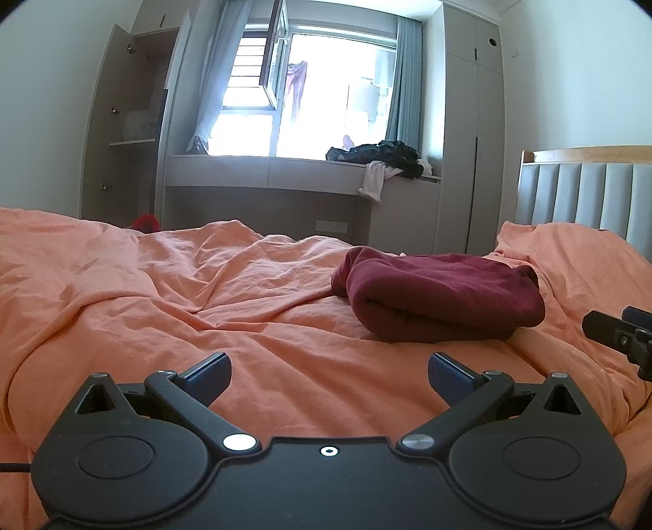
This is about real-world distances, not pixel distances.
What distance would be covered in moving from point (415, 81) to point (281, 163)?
4.721 feet

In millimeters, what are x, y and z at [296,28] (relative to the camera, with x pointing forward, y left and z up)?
(2002, 311, 2262)

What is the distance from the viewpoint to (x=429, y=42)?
186.7cm

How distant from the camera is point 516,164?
5.841 ft

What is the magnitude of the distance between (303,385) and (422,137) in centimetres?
245.3

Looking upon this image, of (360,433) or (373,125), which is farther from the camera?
(373,125)

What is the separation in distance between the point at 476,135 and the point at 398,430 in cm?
229.0

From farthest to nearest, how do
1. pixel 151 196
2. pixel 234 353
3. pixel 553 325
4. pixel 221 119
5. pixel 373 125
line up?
pixel 373 125 → pixel 221 119 → pixel 151 196 → pixel 553 325 → pixel 234 353

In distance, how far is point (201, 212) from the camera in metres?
2.21

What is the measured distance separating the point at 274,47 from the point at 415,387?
2.34 meters

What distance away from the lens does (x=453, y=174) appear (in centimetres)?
191.1

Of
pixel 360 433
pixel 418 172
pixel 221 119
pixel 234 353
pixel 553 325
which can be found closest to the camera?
pixel 360 433

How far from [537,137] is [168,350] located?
224.8 centimetres

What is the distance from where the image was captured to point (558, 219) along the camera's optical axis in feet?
3.83

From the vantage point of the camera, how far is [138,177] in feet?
6.74

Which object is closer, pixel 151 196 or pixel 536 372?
pixel 536 372

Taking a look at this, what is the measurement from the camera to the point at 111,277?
0.33 m

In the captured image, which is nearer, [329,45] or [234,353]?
[234,353]

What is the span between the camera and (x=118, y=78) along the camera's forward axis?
1.39 m

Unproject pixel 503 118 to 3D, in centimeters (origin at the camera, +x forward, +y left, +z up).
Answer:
(183.4, -132.6, 127.1)

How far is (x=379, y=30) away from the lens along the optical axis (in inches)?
79.31

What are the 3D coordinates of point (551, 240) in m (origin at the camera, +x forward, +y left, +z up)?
(0.736, -0.658, 0.127)

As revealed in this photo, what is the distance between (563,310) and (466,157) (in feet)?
5.84
